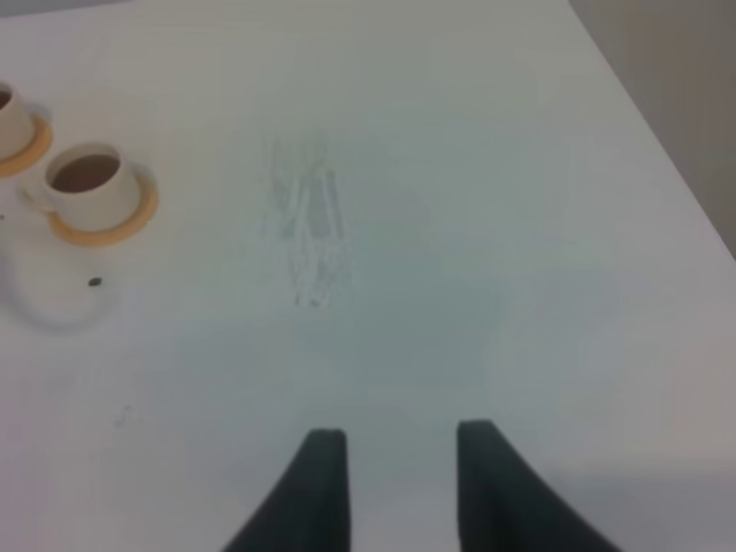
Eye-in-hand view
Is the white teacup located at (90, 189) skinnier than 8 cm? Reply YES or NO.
YES
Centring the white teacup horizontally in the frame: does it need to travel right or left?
right
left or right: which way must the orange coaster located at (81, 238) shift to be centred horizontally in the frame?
right
